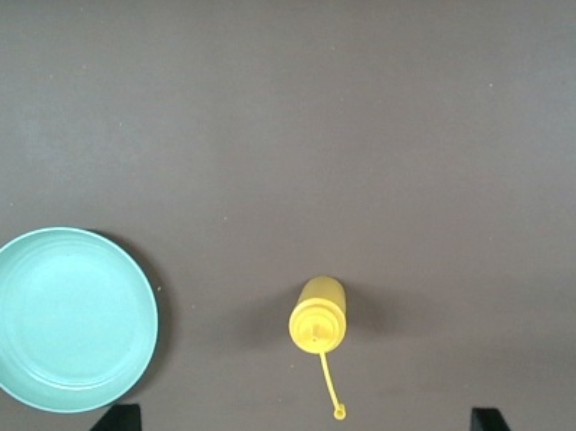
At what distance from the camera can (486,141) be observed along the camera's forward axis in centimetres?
58.1

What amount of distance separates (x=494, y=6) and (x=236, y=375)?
1.593 ft

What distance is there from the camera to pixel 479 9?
57.4cm

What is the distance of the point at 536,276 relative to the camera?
58.1cm

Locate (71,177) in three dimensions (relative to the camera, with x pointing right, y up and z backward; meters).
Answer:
(-0.232, 0.041, -0.631)

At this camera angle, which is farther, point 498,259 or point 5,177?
point 5,177

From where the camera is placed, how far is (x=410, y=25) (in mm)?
583

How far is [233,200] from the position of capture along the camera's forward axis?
0.614 metres

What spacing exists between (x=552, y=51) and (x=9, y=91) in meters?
0.583

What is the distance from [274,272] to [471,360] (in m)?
0.236

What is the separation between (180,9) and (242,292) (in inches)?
12.22

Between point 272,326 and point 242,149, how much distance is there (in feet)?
0.637

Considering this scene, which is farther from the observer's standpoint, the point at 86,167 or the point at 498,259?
the point at 86,167

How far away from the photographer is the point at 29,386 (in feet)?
2.072

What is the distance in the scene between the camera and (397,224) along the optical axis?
596mm

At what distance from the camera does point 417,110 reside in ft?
1.926

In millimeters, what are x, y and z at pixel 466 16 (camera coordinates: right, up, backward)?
(189, 211, -576)

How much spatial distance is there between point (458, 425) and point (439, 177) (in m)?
0.275

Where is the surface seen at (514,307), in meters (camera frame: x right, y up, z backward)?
(0.246, -0.100, -0.585)

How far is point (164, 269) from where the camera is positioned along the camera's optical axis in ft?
2.054
